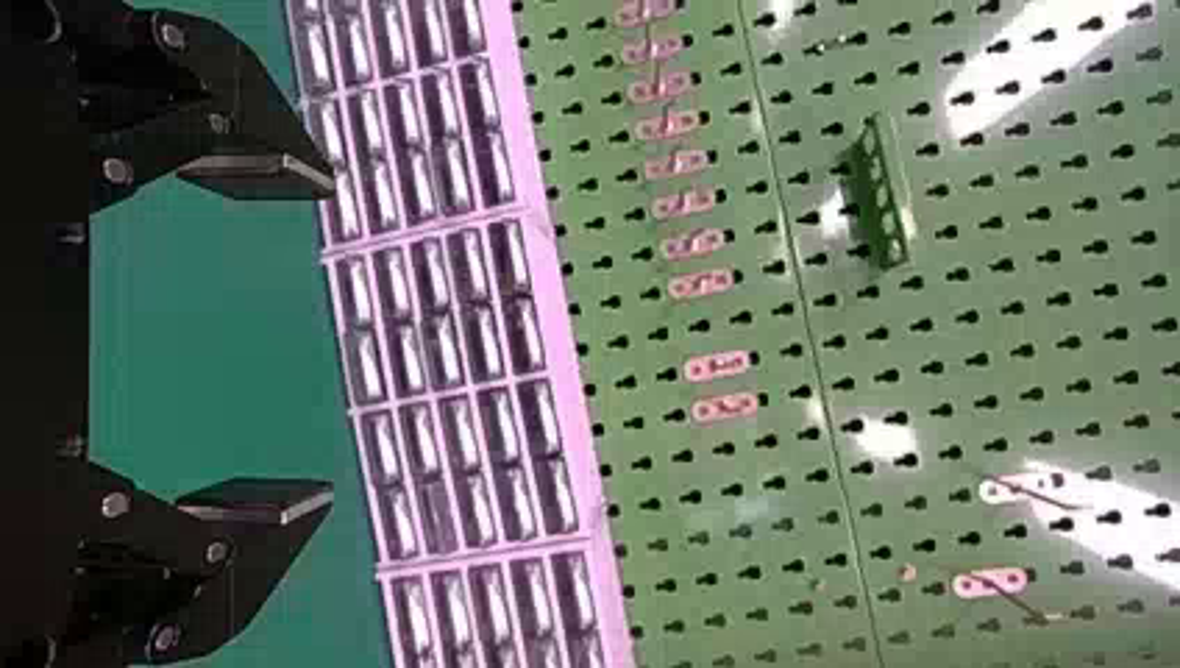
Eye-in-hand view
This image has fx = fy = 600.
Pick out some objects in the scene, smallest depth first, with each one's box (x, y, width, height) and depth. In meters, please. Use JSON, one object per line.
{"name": "silver metal piece", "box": [545, 459, 31, 75], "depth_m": 0.582}
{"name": "silver metal piece", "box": [507, 468, 30, 72], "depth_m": 0.586}
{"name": "silver metal piece", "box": [468, 476, 27, 70], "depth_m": 0.591}
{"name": "silver metal piece", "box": [445, 398, 36, 75], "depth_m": 0.601}
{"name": "silver metal piece", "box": [487, 134, 28, 69], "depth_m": 0.602}
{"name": "silver metal piece", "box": [476, 61, 25, 67], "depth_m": 0.605}
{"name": "silver metal piece", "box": [445, 139, 28, 73], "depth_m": 0.605}
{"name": "silver metal piece", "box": [409, 404, 31, 72], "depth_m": 0.606}
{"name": "silver metal piece", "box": [398, 326, 28, 66], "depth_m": 0.608}
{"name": "silver metal piece", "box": [370, 412, 31, 72], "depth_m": 0.611}
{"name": "silver metal piece", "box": [409, 150, 28, 70], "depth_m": 0.613}
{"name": "silver metal piece", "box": [384, 250, 28, 70], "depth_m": 0.615}
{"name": "silver metal piece", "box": [342, 256, 31, 70], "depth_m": 0.618}
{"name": "silver metal piece", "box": [373, 161, 25, 67], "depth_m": 0.619}
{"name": "green terminal block", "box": [843, 114, 70, 156], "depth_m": 0.669}
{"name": "green perforated board", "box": [515, 0, 665, 668], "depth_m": 0.698}

